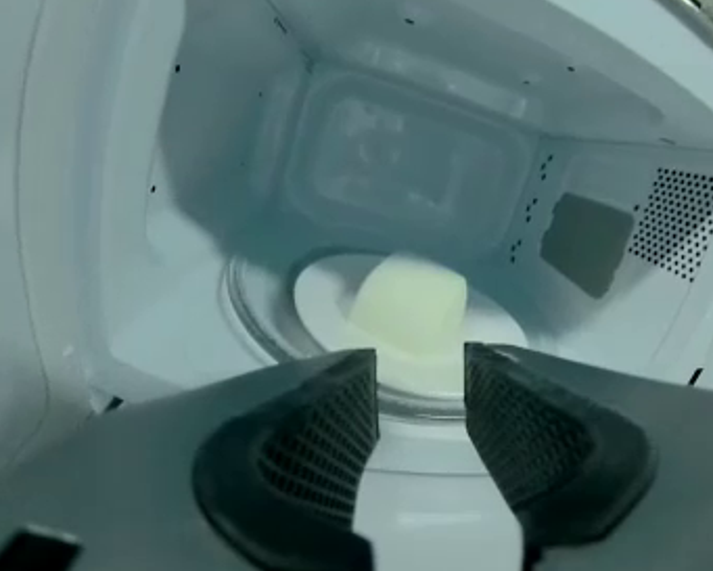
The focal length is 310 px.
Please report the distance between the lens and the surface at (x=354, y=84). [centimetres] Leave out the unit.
28.5
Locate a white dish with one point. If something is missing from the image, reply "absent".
(x=329, y=295)
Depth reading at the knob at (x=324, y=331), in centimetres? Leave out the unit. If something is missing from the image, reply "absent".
absent
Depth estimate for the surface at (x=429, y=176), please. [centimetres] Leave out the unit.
33.0
